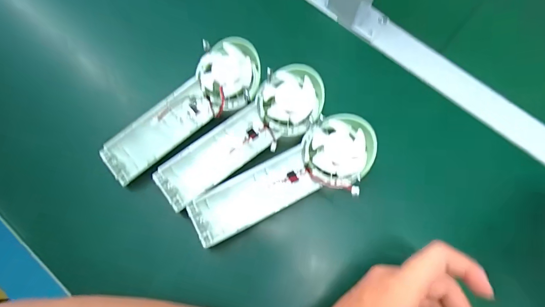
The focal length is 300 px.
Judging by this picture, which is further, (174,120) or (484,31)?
(484,31)

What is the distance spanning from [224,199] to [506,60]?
388 millimetres

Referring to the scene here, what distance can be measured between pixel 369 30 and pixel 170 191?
0.286 meters

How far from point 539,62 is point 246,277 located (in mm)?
429

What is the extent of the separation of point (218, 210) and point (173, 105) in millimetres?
113

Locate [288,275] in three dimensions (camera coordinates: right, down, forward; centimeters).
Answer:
(1.6, 12.4, 31.0)

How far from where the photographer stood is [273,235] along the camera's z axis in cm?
30.6

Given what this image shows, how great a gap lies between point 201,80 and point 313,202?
0.543 feet

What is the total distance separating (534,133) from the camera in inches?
13.15

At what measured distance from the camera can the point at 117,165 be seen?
29.1 cm

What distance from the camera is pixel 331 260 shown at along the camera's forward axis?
315mm

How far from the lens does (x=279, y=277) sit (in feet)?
1.012

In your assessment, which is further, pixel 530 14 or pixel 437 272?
pixel 530 14

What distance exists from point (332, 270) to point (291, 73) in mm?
203

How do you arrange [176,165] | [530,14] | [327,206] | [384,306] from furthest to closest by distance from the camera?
[530,14] → [327,206] → [176,165] → [384,306]

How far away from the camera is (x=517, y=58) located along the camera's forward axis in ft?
1.244

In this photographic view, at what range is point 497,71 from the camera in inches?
14.97

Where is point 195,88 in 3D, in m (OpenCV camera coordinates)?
(-0.076, -0.064, 0.300)

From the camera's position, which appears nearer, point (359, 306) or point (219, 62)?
point (359, 306)

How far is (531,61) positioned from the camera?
376mm

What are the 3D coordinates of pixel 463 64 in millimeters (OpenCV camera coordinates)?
(245, -114, 392)

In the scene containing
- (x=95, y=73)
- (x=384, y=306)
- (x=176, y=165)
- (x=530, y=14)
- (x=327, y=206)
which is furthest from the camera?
(x=95, y=73)

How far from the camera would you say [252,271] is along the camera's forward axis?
0.994 ft
